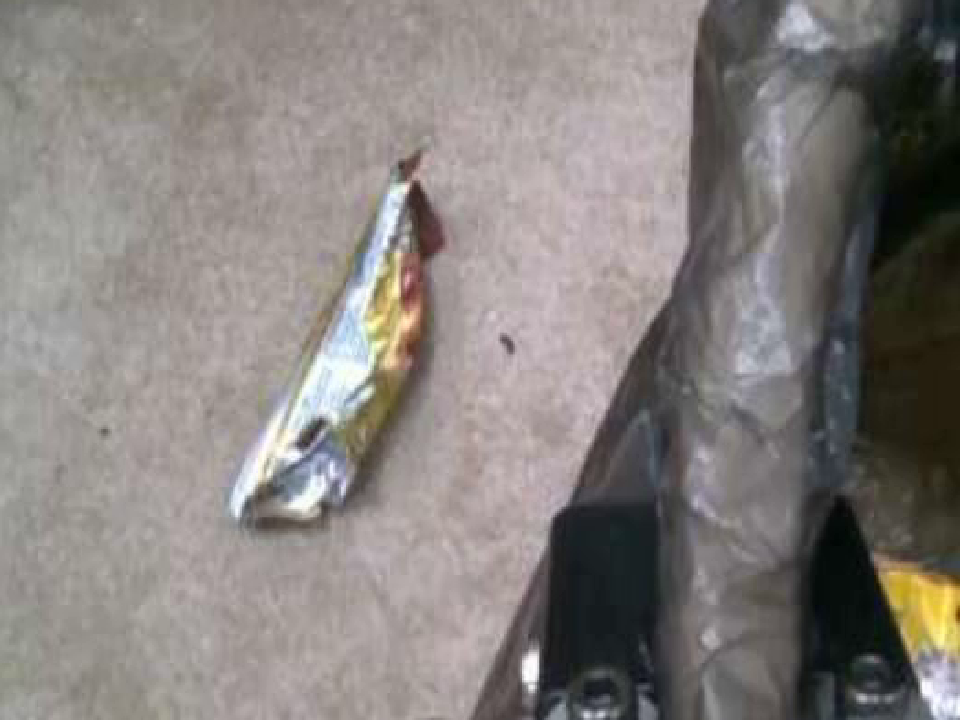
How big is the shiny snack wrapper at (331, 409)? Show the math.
Physical size ≈ 18.6 cm
Edges: (274, 521), (433, 211)
Size in pixels = sqrt((433 - 274)^2 + (521 - 211)^2) = 348 px
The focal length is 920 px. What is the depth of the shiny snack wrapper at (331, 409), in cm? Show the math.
Distance from the camera = focal length * physical size / size in pixels = 920 * 18.6 / 348 = 49.2 cm
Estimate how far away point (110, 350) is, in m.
0.505
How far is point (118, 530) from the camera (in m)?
0.449
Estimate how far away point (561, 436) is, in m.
0.500
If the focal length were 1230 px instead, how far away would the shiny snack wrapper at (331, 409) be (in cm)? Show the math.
Distance from the camera = focal length * physical size / size in pixels = 1230 * 18.6 / 348 = 65.7 cm
